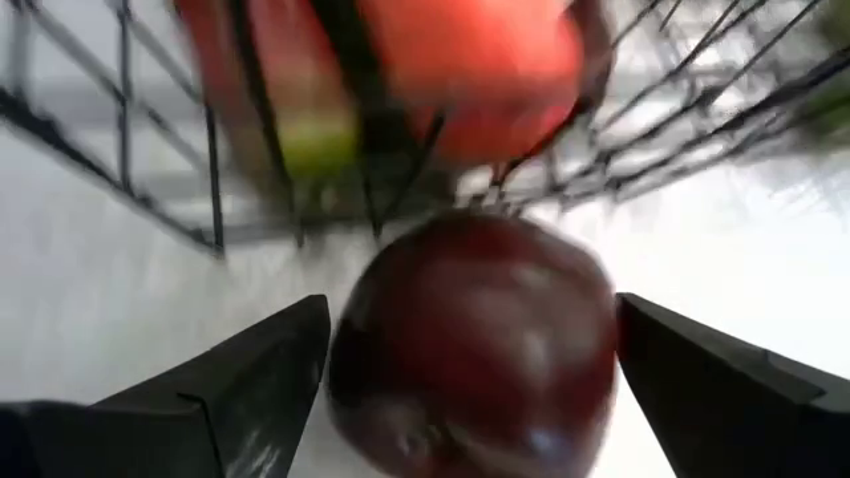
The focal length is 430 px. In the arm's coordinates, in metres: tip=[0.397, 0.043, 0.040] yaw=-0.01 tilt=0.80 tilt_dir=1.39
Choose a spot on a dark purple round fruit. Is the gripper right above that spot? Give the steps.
Dark purple round fruit: pixel (480, 344)
Where the gripper would land: (468, 314)
Gap right in the image: about -0.003 m
Gap up in the image: about -0.012 m
Image right, in the arm's axes = (cos(yaw), sin(yaw)) = (cos(-0.01), sin(-0.01)) = (1.000, -0.010)
Image up, in the arm's axes = (-sin(yaw), cos(yaw)) = (0.010, 1.000)
Move = gap right * image right + gap up * image up = -0.003 * (1.000, -0.010) + (-0.012) * (0.010, 1.000) = (-0.003, -0.012) m
Target = tip + move = (0.397, 0.043) + (-0.003, -0.012) = (0.394, 0.031) m
Length of the move = sqrt((-0.003)^2 + (-0.012)^2) = 0.012 m
Lined up (within 0.02 m)? 0.012 < 0.02, so yes
